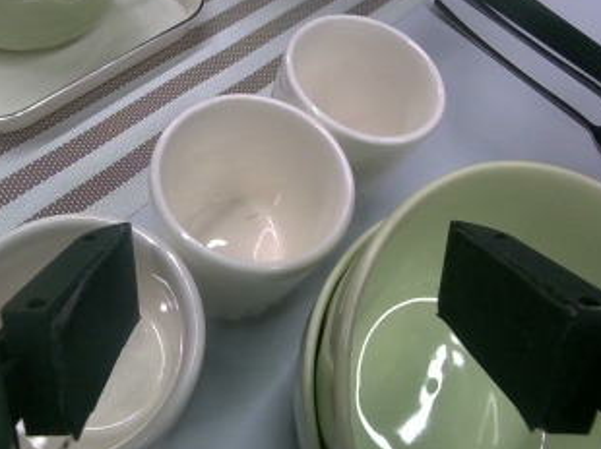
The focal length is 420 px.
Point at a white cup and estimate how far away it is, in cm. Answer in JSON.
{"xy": [253, 179], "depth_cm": 17.3}
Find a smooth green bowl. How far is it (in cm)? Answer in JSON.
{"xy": [421, 401], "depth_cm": 16.0}
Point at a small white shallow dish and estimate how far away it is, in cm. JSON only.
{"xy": [152, 380], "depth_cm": 15.8}
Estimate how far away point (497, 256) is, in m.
0.079
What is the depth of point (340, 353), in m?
0.089
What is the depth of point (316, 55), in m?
0.175
